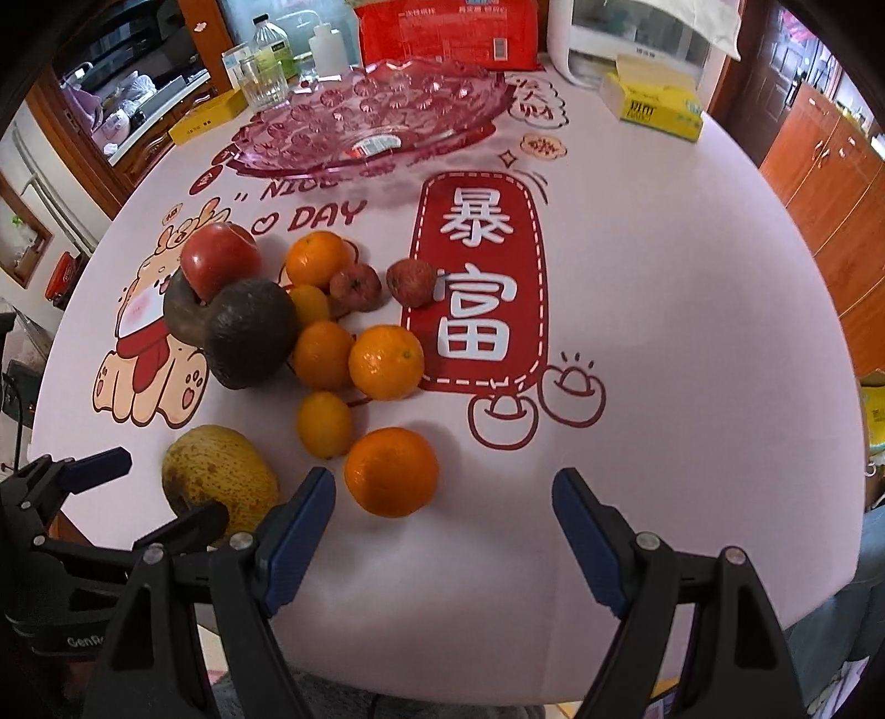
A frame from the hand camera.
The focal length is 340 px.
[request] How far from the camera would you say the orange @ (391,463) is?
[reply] 147 mm.
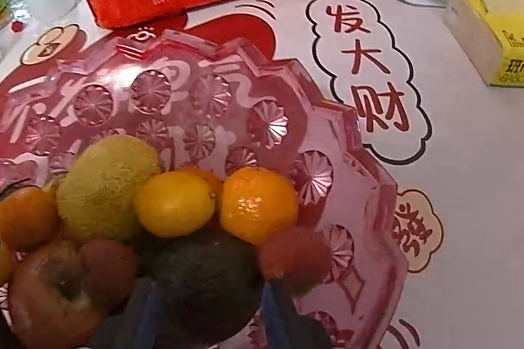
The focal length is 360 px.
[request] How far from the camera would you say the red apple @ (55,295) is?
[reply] 161 mm.
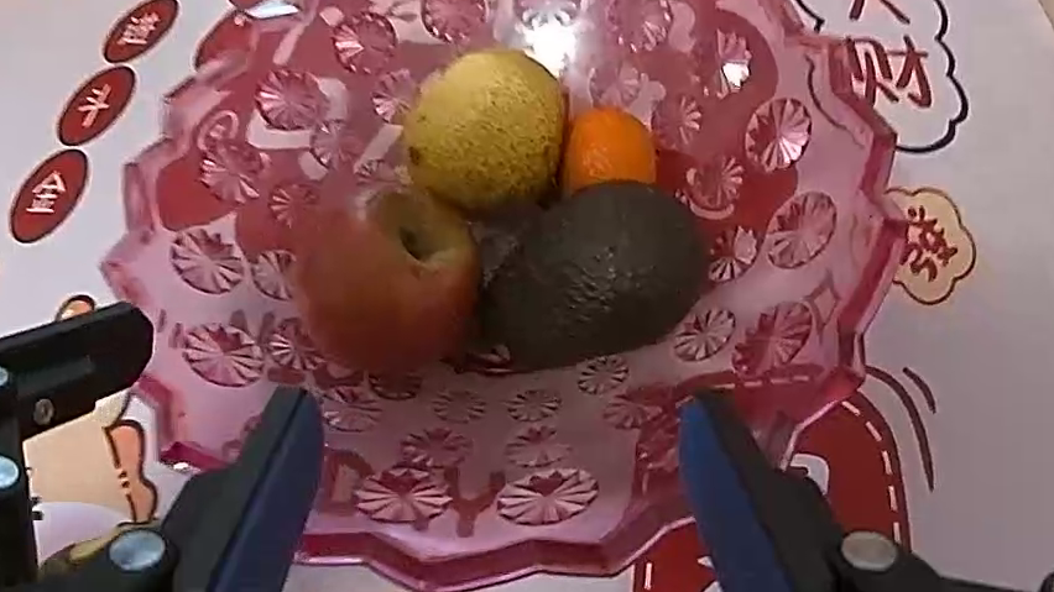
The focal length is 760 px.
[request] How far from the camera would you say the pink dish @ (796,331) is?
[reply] 213 mm.
